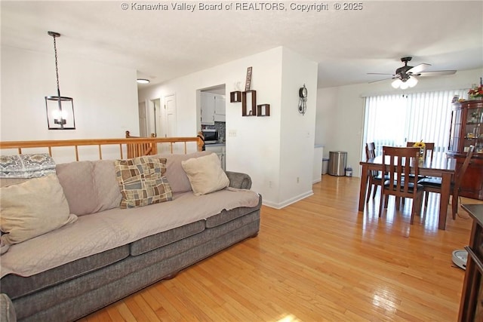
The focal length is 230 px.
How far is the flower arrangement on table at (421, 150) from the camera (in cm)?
351.2
